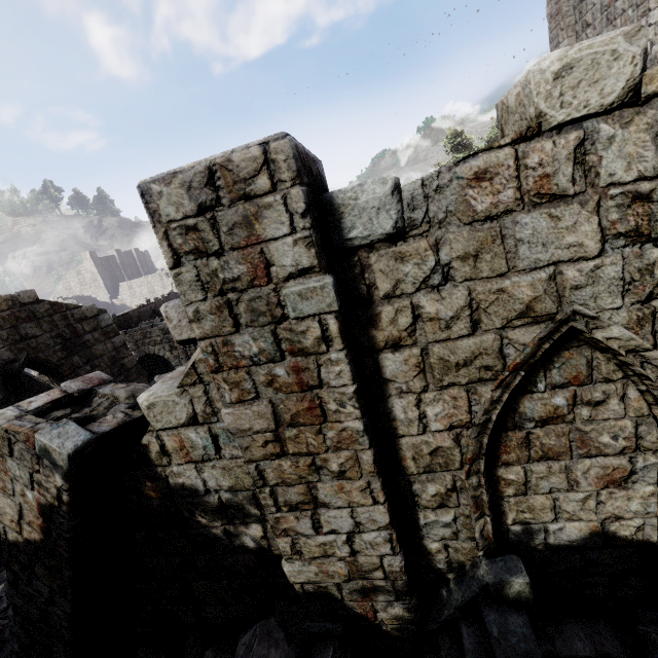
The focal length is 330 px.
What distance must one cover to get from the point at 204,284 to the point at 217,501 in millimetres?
2774

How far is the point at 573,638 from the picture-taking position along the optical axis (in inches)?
153

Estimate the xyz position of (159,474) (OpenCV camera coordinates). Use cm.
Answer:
(-205, 176, 398)

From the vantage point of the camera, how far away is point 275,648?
3926mm

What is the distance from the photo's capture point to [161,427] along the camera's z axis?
12.2ft

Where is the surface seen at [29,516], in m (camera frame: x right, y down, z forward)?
(-3.63, 2.27, 3.98)

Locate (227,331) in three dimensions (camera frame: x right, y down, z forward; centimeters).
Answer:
(-88, 2, 286)

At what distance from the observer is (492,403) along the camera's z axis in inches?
121

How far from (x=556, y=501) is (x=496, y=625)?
4.54 feet

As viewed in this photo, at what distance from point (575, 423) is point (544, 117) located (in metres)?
2.78

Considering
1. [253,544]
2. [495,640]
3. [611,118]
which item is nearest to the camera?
[611,118]

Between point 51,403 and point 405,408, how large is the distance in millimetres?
4371

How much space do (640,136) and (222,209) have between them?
119 inches

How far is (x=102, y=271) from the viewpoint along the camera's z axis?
45.1m

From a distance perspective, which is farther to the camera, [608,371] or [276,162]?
[608,371]

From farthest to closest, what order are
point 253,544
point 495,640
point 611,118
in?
point 253,544 → point 495,640 → point 611,118

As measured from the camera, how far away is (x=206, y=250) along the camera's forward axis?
2.66 metres

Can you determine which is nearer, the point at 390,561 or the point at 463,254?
the point at 463,254

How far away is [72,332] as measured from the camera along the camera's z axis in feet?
36.7

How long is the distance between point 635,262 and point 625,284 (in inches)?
6.7

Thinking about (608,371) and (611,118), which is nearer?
(611,118)

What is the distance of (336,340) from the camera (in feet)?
8.98

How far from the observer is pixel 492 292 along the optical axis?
2.76 m
